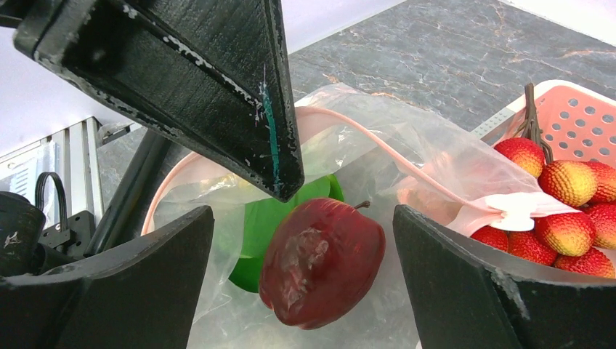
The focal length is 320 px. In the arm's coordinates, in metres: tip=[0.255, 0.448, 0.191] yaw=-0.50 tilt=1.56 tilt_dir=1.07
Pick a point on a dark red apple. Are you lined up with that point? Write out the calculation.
Dark red apple: at (323, 262)
Going straight down, the gripper lands at: (303, 210)
Gap right in the image ≈ 0.004 m
Gap up in the image ≈ -0.008 m
Image right, in the arm's axes = (cos(yaw), sin(yaw)) = (cos(-0.50), sin(-0.50)) = (0.878, -0.479)
Image up, in the arm's axes = (-sin(yaw), cos(yaw)) = (0.479, 0.878)
Move = gap right × image right + gap up × image up = 0.004 × (0.878, -0.479) + (-0.008) × (0.479, 0.878) = (0.000, -0.009) m
New position = tip + move = (0.255, 0.448) + (0.000, -0.009) = (0.255, 0.439) m
Distance to move = √(0.000² + (-0.009)²) = 0.009 m
Lined up (within 0.02 m)? 0.009 < 0.02, so yes
